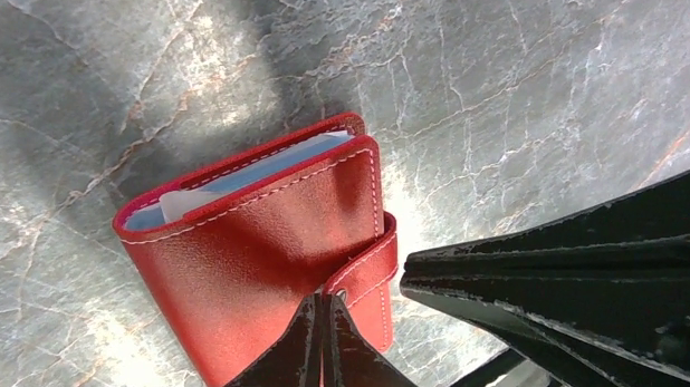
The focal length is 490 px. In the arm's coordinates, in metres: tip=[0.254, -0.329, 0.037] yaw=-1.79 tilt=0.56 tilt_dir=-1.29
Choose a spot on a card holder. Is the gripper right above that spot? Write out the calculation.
Card holder: at (293, 238)
Where the gripper would land: (283, 256)
Offset right in the picture ≈ -0.006 m (measured parallel to the ground, though from here the point appears right of the landing spot)
Offset up in the picture ≈ 0.024 m
Picture right, in the arm's axes = (cos(yaw), sin(yaw)) = (cos(-1.79), sin(-1.79)) = (-0.217, -0.976)
Picture up, in the arm's axes = (-sin(yaw), cos(yaw)) = (0.976, -0.217)
Move = offset right * picture right + offset up * picture up = -0.006 * (-0.217, -0.976) + 0.024 * (0.976, -0.217) = (0.025, 0.001) m
Target = tip + move = (0.254, -0.329) + (0.025, 0.001) = (0.279, -0.328) m
Distance to move = sqrt(0.025^2 + 0.001^2) = 0.025 m
Lined up (within 0.02 m)? 0.025 >= 0.02, so no
